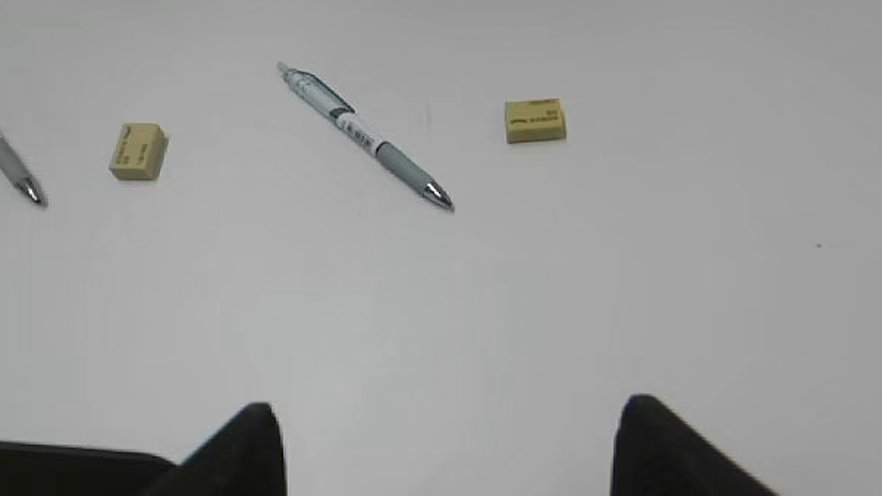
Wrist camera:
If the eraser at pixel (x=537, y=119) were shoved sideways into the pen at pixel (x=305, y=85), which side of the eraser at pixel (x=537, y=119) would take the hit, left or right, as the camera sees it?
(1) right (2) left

2

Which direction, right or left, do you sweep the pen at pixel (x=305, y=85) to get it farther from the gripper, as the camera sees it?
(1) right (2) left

2

